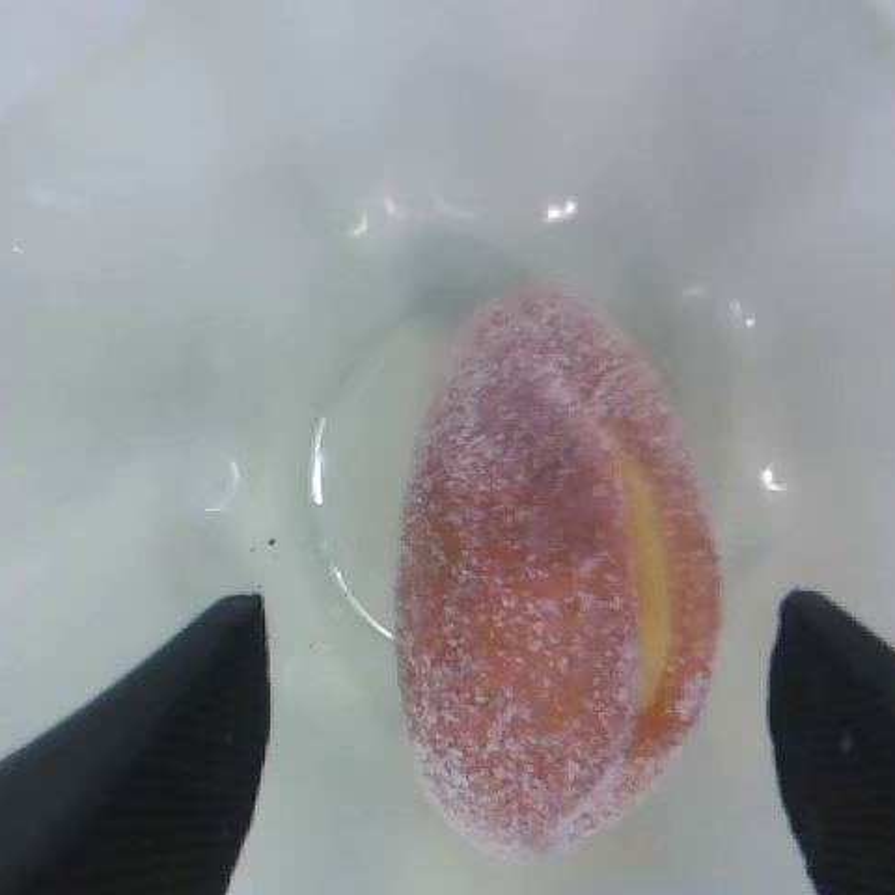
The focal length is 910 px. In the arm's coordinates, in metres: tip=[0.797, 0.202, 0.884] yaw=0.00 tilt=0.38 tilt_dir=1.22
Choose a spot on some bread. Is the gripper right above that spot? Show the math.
Bread: at (550, 558)
Where the gripper would land: (485, 592)
Error right in the image ≈ 0.011 m
Error up in the image ≈ 0.006 m
Image right, in the arm's axes = (cos(yaw), sin(yaw)) = (cos(0.00), sin(0.00)) = (1.000, 0.000)
Image up, in the arm's axes = (-sin(yaw), cos(yaw)) = (0.000, 1.000)
Move = error right × image right + error up × image up = 0.011 × (1.000, 0.000) + 0.006 × (0.000, 1.000) = (0.011, 0.006) m
Goal = tip + move = (0.797, 0.202) + (0.011, 0.006) = (0.808, 0.208) m
Length of the move = √(0.011² + 0.006²) = 0.013 m
Lined up (within 0.02 m)? 0.013 < 0.02, so yes
